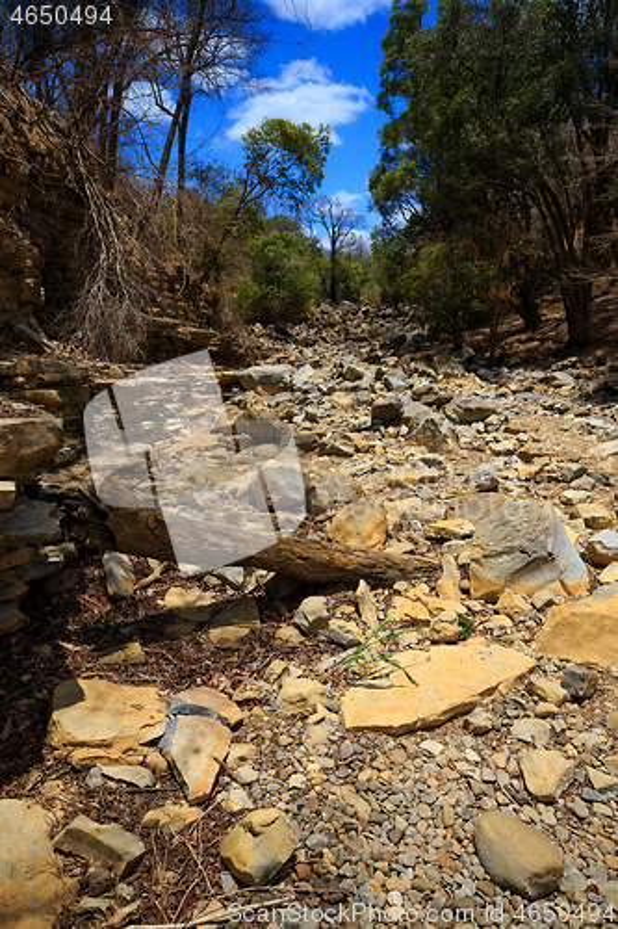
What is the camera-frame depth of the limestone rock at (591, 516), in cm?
307.4
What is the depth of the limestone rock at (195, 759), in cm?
177.9
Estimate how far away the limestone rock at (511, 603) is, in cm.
244.5
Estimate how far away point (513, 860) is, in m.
1.39
